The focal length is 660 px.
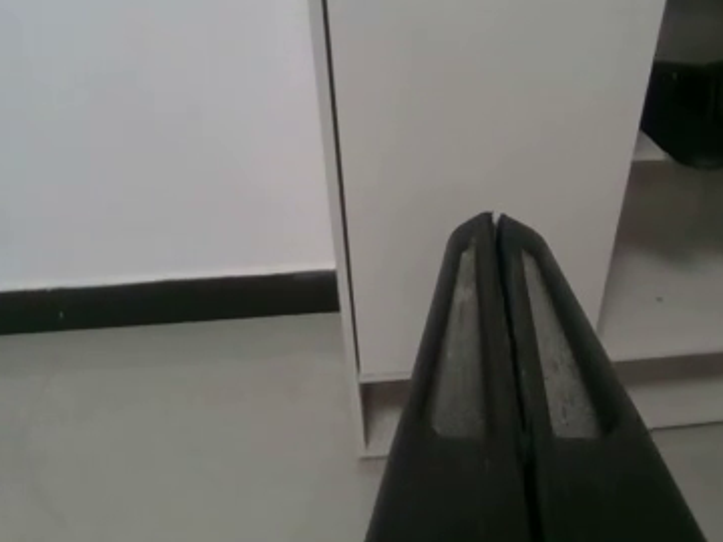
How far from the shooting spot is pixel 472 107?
0.477 metres

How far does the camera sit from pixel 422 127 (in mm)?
486

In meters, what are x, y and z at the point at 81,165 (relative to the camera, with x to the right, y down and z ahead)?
(-0.308, -0.117, 0.766)

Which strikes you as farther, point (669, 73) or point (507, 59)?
point (669, 73)

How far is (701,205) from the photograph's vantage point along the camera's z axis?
787mm

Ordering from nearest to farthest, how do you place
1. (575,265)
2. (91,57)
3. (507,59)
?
1. (507,59)
2. (575,265)
3. (91,57)

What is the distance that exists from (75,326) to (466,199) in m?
0.589

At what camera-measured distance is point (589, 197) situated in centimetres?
52.8

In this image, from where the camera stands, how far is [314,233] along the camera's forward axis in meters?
0.837

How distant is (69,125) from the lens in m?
0.736

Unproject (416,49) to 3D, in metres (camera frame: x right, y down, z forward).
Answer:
(0.039, -0.153, 0.450)

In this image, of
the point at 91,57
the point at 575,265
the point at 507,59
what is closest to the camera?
the point at 507,59

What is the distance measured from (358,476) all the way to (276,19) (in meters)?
0.488

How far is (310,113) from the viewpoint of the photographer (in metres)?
0.739

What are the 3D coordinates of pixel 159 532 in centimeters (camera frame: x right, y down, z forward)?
(-20.2, 26.6, 69.1)

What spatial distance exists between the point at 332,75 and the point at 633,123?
0.235 meters

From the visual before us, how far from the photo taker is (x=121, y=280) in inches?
33.94

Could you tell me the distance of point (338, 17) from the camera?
43.5 cm

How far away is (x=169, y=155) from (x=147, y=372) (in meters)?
0.265

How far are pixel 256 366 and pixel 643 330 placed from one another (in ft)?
1.514

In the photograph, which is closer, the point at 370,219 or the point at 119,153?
the point at 370,219

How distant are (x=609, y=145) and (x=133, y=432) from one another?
598 millimetres
